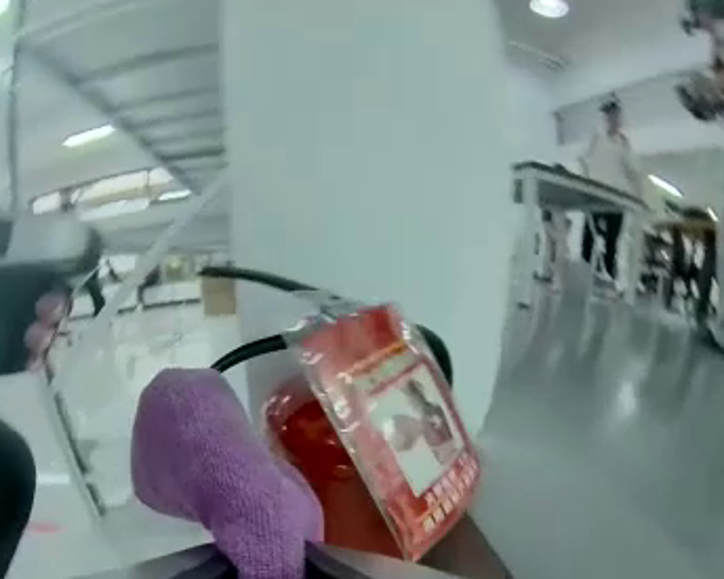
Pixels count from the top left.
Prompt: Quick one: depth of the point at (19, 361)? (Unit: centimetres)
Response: 11.4 cm

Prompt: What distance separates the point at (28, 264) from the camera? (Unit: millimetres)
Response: 98 mm

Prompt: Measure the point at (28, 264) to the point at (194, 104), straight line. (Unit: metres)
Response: 1.036 m

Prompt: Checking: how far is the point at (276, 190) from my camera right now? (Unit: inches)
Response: 9.7 in

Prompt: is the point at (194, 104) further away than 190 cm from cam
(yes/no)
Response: No

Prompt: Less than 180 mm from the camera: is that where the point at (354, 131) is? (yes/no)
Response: No

